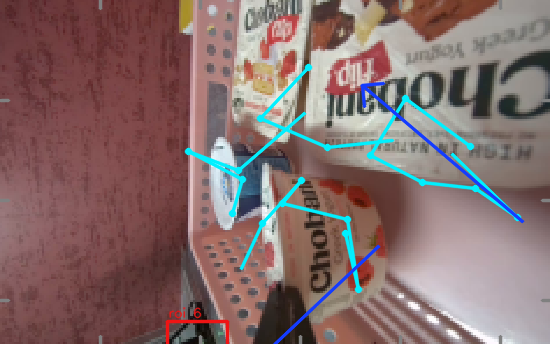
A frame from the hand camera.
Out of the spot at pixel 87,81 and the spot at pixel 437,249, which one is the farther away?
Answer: the spot at pixel 87,81
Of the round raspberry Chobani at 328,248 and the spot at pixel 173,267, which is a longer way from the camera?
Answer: the spot at pixel 173,267
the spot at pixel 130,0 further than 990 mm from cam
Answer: no
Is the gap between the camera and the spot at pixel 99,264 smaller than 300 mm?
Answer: no
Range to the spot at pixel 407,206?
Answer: 129 mm
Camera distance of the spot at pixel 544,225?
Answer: 85 mm
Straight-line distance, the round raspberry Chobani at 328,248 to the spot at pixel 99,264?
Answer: 759 mm
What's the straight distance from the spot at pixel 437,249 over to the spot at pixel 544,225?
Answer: 42 mm
